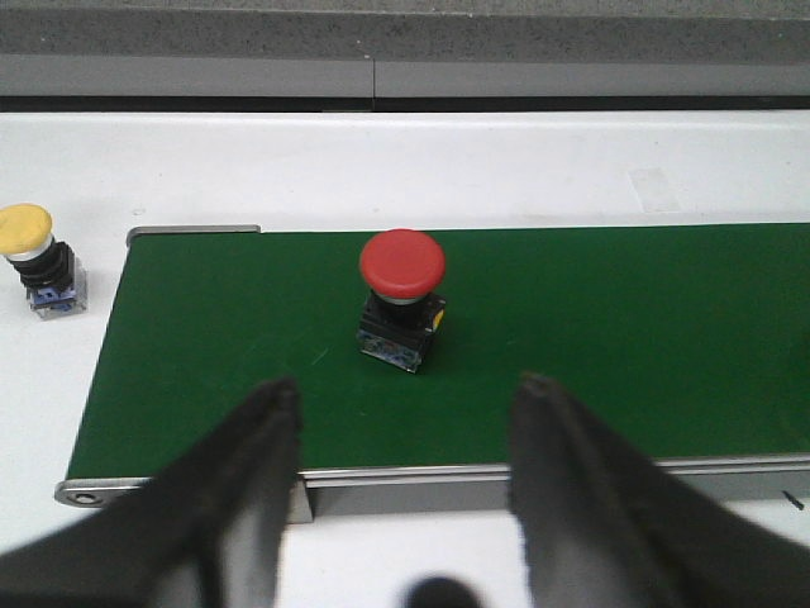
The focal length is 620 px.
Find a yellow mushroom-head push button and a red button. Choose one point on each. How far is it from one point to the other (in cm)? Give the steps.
Yellow mushroom-head push button: pixel (48, 266), depth ~ 38.8 cm
Red button: pixel (400, 260), depth ~ 27.6 cm
Gap across the image ~ 21.9 cm
Depth gap = 38.8 - 27.6 = 11.2 cm
Straight-line distance = sqrt(gap across the image**2 + depth gap**2) = sqrt(21.9**2 + 11.2**2) = 24.6 cm
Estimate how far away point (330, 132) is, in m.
0.534
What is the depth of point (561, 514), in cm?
9.2
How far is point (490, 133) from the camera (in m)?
0.541
